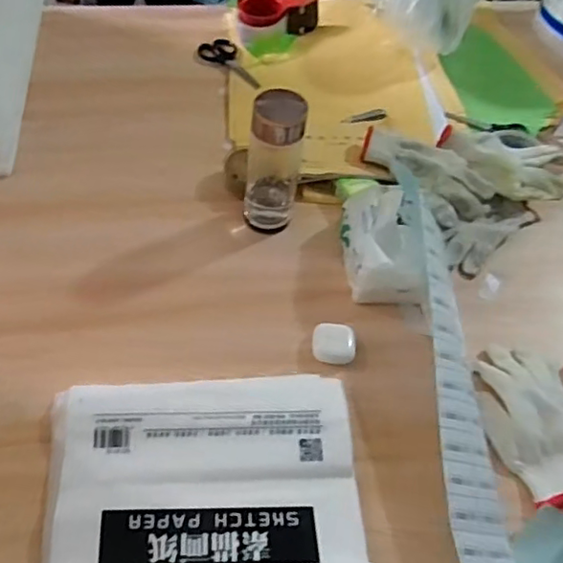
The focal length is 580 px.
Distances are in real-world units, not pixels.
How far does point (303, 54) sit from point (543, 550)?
0.79 meters

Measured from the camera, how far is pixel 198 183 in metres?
0.83

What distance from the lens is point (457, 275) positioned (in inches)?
30.65

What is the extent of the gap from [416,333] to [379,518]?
0.22 metres

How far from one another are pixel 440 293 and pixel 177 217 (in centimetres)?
36.3

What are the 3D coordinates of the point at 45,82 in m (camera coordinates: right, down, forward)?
(-0.381, -0.321, 0.902)

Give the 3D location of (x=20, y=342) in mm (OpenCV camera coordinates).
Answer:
(-308, 72, 654)

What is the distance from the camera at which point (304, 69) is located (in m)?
0.97

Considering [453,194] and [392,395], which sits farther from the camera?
[453,194]

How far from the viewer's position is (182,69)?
3.198ft

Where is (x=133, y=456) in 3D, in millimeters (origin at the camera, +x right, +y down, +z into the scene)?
(-150, 178, 572)

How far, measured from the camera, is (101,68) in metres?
0.95

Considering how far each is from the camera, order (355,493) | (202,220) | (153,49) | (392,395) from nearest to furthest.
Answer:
(355,493) < (392,395) < (202,220) < (153,49)

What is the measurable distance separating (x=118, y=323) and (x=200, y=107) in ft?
1.32

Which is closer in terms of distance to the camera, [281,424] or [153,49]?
[281,424]

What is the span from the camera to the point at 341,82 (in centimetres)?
95.7

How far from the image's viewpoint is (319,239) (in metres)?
0.79

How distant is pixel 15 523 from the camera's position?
54.1 cm

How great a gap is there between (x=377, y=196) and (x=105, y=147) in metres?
0.41

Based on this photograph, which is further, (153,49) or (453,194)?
(153,49)

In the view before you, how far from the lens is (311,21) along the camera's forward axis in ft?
3.38

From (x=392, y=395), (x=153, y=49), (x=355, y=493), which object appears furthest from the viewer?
(x=153, y=49)

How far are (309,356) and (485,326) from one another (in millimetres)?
222
